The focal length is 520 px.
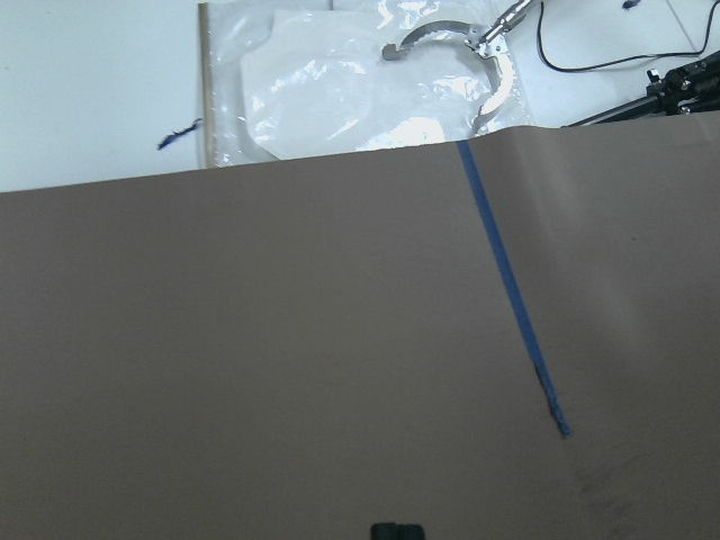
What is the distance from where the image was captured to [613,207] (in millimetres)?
455

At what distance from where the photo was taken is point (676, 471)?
37.7 cm

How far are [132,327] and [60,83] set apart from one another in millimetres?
393

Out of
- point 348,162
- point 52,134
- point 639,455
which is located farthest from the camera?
point 52,134

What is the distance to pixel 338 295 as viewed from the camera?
0.399 meters

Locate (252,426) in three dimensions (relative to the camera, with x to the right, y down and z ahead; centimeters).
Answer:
(-7.4, 10.5, 35.8)

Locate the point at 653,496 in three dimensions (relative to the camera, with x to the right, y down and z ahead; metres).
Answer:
(0.207, 0.158, 0.368)

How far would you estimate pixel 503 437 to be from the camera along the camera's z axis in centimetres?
37.3

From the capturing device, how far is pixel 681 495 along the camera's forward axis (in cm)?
37.1

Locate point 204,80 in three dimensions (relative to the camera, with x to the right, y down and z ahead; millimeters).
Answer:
(-182, -225, 610)

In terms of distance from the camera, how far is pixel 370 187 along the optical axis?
17.18 inches

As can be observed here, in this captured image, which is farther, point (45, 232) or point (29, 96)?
point (29, 96)

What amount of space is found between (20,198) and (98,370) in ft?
0.503

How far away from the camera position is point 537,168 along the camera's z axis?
18.13 inches

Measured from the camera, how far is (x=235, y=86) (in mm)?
599

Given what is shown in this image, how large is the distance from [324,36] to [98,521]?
0.537 meters

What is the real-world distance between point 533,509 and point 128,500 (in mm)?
268

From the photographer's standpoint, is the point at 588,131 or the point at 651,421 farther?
the point at 588,131

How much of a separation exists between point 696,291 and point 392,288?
0.841 ft

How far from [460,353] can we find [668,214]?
0.771ft

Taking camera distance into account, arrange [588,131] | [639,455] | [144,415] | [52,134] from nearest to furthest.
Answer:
[144,415]
[639,455]
[588,131]
[52,134]

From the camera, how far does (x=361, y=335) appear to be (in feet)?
1.279

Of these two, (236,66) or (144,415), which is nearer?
(144,415)
